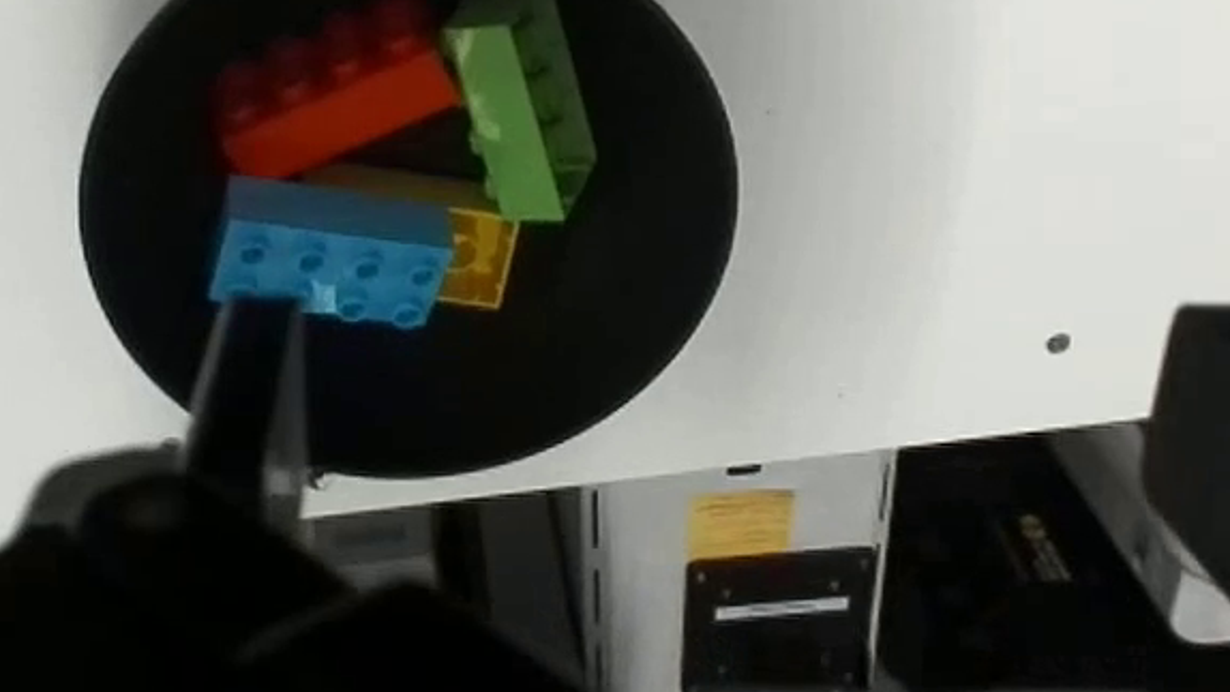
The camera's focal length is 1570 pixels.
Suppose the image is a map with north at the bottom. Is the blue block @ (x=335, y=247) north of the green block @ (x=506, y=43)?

yes

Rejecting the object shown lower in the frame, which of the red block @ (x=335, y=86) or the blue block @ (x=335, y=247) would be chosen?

the red block

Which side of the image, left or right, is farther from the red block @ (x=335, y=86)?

right

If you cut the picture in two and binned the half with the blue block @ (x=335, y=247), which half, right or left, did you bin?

left

